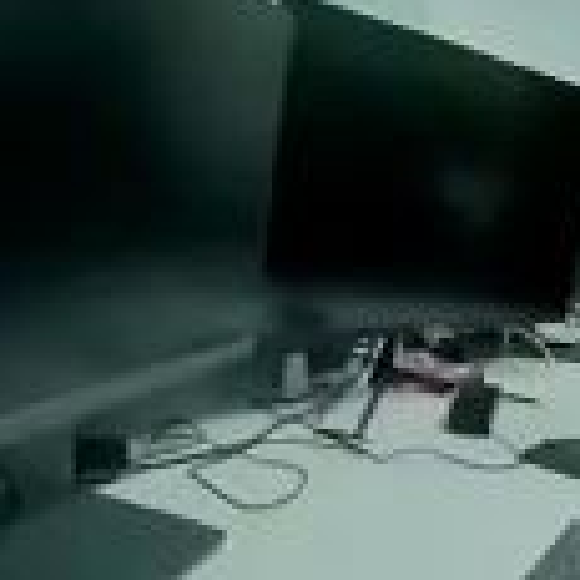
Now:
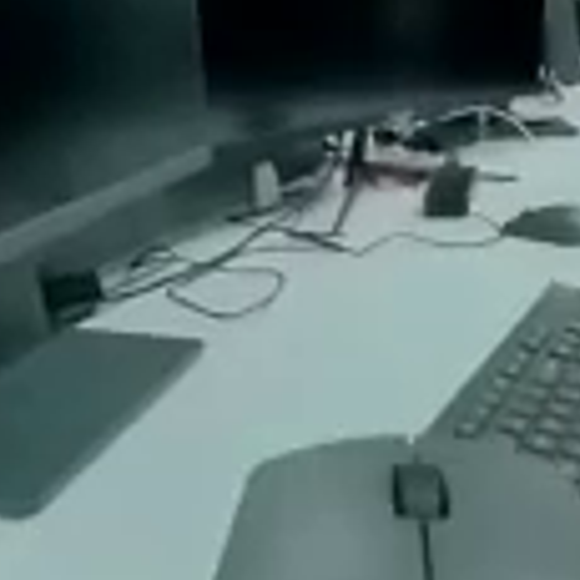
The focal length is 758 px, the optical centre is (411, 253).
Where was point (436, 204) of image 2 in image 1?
[460, 419]
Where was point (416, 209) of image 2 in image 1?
[439, 421]
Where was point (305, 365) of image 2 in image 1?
[321, 573]
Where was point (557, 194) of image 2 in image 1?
[577, 425]
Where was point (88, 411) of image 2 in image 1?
out of view
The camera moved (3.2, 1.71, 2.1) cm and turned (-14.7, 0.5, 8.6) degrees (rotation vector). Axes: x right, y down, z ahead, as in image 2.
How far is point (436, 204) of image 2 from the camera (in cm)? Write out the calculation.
Match in image 1: (460, 419)
Lens distortion: small
Corrected for the turn = (460, 419) rotated by (14.7, -0.5, -8.6) degrees = (462, 214)
Shift in x = 462 - 436 = 26 px
Pixels from centre = 462 - 411 = 51 px
Depth = (focal length * move right - pixels from centre * move ahead) / shift = (758 * 3.2 - 51 * 2.1) / 26 = (2425.6 - 107.1) / 26 = 2318.5 / 26 = 89.2 cm
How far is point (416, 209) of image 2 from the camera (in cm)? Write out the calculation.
Match in image 1: (439, 421)
Lens distortion: small
Corrected for the turn = (439, 421) rotated by (14.7, -0.5, -8.6) degrees = (442, 219)
Shift in x = 442 - 416 = 26 px
Pixels from centre = 442 - 411 = 31 px
Depth = (focal length * move right - pixels from centre * move ahead) / shift = (758 * 3.2 - 31 * 2.1) / 26 = (2425.6 - 65.1) / 26 = 2360.5 / 26 = 90.8 cm
